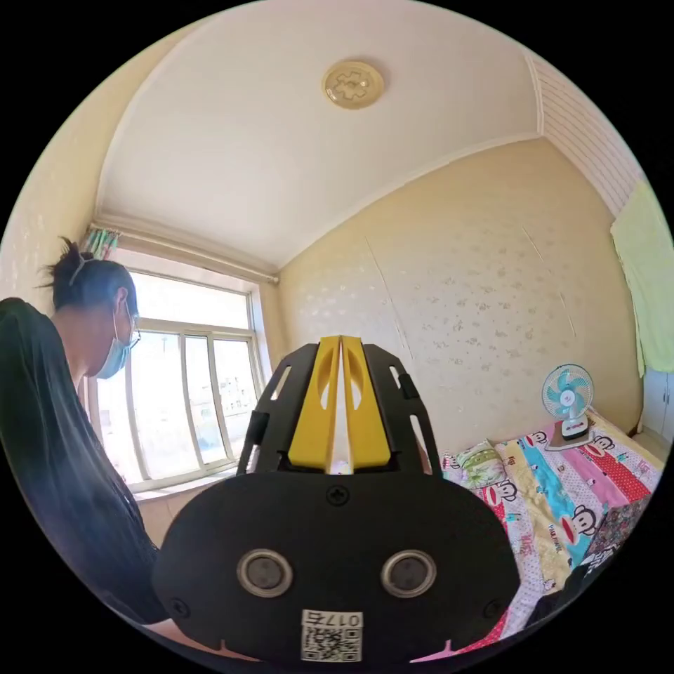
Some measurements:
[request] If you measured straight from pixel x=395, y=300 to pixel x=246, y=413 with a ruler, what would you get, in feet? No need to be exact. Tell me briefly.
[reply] A string stretched from pixel x=395, y=300 to pixel x=246, y=413 would measure 7 feet.
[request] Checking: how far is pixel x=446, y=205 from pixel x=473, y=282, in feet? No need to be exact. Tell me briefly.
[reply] A straight line from pixel x=446, y=205 to pixel x=473, y=282 would be 3 feet long.
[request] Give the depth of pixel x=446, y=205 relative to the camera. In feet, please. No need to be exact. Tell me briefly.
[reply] From where the picture was taken, pixel x=446, y=205 is about 5 feet away.
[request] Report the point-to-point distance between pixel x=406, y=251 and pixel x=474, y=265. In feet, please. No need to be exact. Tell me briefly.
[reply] From pixel x=406, y=251 to pixel x=474, y=265 it is 2 feet.
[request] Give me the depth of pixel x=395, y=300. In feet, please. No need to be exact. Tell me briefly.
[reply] Looking through the camera, pixel x=395, y=300 is about 6 feet away.
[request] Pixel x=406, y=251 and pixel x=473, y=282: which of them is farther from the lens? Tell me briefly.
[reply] Comparing pixel x=406, y=251 with pixel x=473, y=282, the object at greater depth is pixel x=406, y=251.
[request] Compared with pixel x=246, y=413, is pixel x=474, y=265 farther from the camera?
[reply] No
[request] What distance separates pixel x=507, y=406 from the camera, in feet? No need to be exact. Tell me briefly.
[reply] The distance from the camera to pixel x=507, y=406 is 4 feet.
